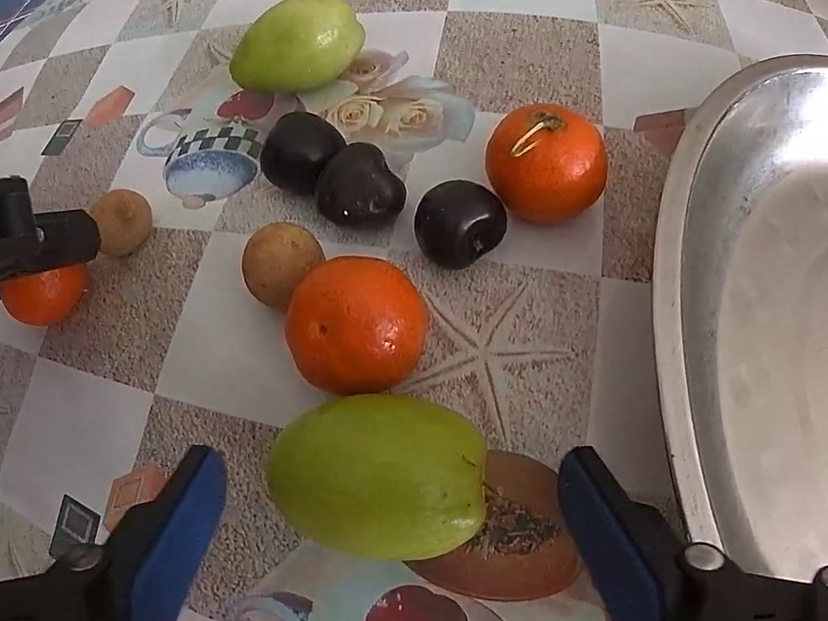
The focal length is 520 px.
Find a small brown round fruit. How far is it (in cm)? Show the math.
Location: (280, 256)
Edges: (251, 293), (303, 228)
Span in the image = √((303 - 251)² + (293 - 228)²) = 83 px
Physical span ≈ 2.4 cm
Distance = focal length · physical span / span in the image = 520 · 2.4 / 83 = 15.0 cm
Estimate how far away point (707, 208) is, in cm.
12.6
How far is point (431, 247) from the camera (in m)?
0.145
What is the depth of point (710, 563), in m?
0.065
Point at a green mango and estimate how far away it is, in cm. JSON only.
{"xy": [373, 476], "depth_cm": 10.4}
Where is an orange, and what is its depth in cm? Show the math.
Location: (355, 313)
Edges: (285, 325), (427, 325)
Span in the image = 427 - 285 = 142 px
Physical span ≈ 3.6 cm
Distance = focal length · physical span / span in the image = 520 · 3.6 / 142 = 13.2 cm
